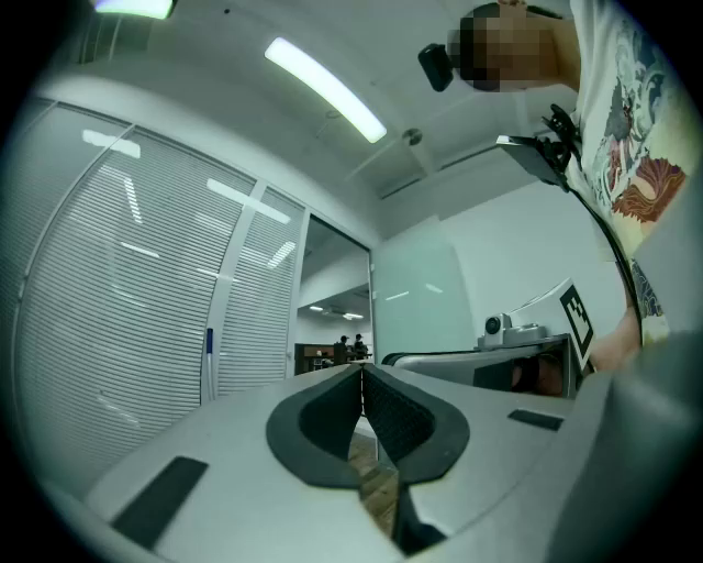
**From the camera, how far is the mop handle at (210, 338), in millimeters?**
I'd say 660 mm.

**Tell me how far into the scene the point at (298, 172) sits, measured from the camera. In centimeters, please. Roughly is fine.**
Estimated at 147 cm.

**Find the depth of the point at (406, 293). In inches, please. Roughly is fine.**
I'd estimate 66 in.

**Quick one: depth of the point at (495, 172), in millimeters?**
1636 mm from the camera.

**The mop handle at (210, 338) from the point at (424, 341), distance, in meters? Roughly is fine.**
It comes to 1.60 m.

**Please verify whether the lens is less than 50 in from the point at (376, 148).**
No

